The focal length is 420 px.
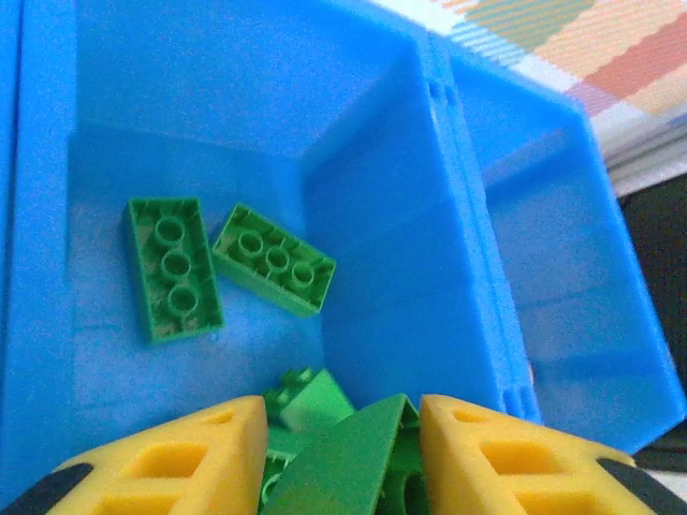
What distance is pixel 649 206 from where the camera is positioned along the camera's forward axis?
0.436 m

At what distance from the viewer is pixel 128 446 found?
0.068 m

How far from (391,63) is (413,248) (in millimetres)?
90

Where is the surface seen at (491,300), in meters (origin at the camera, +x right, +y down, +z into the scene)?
(0.060, 0.016, 0.165)

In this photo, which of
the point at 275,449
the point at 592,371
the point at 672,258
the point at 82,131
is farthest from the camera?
the point at 672,258

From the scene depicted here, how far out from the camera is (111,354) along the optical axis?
18.0 cm

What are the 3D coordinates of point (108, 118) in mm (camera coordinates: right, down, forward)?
(-112, -69, 204)

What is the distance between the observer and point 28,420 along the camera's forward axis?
0.255 feet

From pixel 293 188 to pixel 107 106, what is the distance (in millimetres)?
107

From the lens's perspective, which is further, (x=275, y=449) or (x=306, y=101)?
(x=306, y=101)

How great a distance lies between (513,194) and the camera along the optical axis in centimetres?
32.8

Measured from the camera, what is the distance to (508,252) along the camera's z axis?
1.077ft

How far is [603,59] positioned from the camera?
14.87 inches

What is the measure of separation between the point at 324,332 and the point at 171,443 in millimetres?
173

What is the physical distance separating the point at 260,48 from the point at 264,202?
8.8 cm

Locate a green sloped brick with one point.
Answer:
(344, 467)

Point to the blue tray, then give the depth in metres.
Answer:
(397, 215), 0.200 metres

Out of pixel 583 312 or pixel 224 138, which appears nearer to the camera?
pixel 224 138

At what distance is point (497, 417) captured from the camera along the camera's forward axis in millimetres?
77
